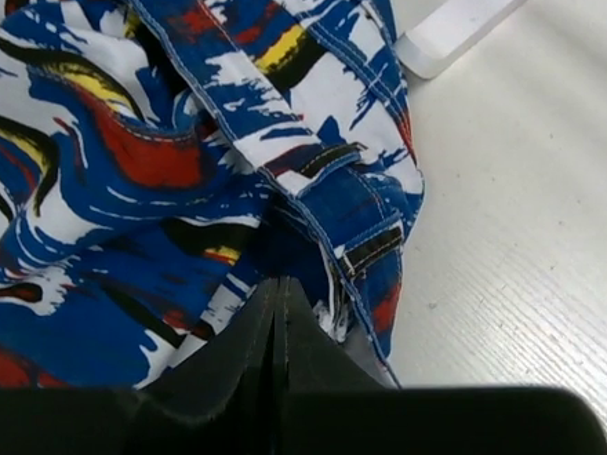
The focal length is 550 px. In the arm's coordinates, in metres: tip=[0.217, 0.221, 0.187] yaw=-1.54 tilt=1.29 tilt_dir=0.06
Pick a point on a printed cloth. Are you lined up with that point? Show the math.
Printed cloth: pixel (184, 133)
Where the gripper would land if it went straight down: (323, 373)
Error right in the image: about -0.047 m
Error up in the image: about 0.084 m
Image right, in the arm's axes = (cos(yaw), sin(yaw)) = (cos(-1.54), sin(-1.54)) = (0.031, -1.000)
Image up, in the arm's axes = (-sin(yaw), cos(yaw)) = (1.000, 0.031)
Move = error right * image right + error up * image up = -0.047 * (0.031, -1.000) + 0.084 * (1.000, 0.031) = (0.083, 0.050) m
Target = tip + move = (0.217, 0.221) + (0.083, 0.050) = (0.300, 0.271) m
Distance to move = sqrt(0.083^2 + 0.050^2) = 0.097 m
Lined up (within 0.02 m)? 0.097 >= 0.02, so no
